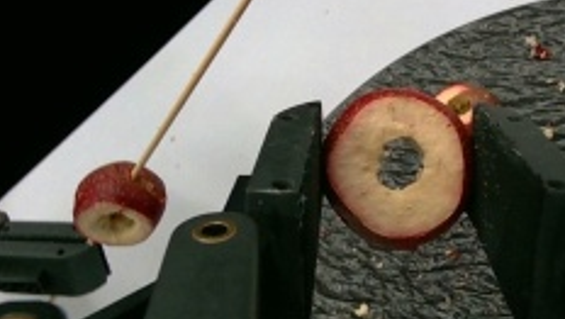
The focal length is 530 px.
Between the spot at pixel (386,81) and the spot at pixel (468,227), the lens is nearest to the spot at pixel (468,227).
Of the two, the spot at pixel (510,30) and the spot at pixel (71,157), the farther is the spot at pixel (71,157).
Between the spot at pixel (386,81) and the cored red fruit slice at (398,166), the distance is 1.8 inches.
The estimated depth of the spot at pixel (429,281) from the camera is 6.9 inches.
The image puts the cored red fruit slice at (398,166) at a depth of 8.3 inches.
